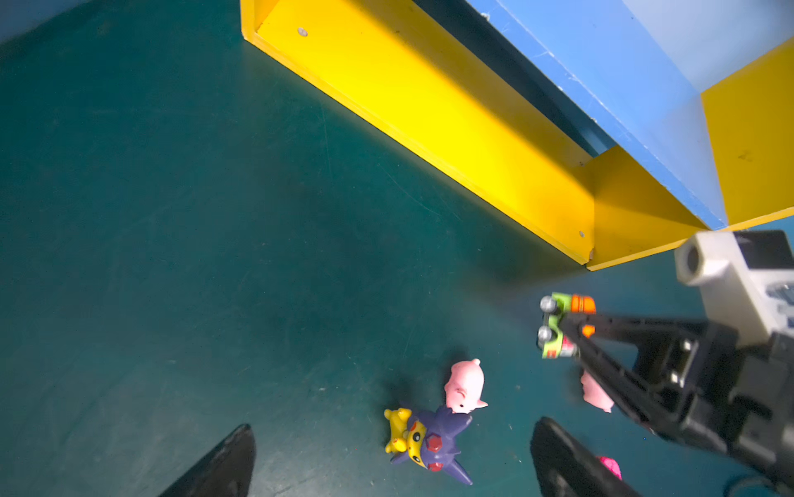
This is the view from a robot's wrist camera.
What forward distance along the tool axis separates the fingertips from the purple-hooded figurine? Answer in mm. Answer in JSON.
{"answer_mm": 66}
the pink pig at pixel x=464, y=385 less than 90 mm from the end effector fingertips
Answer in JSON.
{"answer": false}
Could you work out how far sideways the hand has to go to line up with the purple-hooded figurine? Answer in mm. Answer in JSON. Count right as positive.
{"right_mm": 32}
